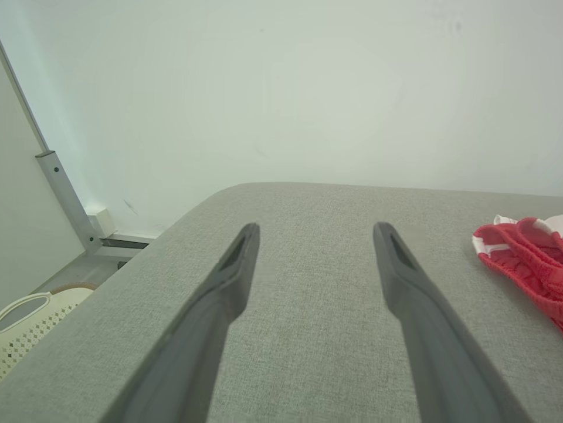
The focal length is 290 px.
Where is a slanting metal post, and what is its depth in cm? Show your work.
Pixel: (47, 159)
Edges: (44, 152), (95, 252)
Size in pixels = sqrt((95 - 44)^2 + (252 - 152)^2) = 112 px
Physical size: about 31.0 cm
Distance = focal length * physical size / size in pixels = 290 * 31.0 / 112 = 80.3 cm
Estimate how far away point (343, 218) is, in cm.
38.7
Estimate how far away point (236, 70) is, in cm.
61.4
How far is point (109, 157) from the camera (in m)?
0.80
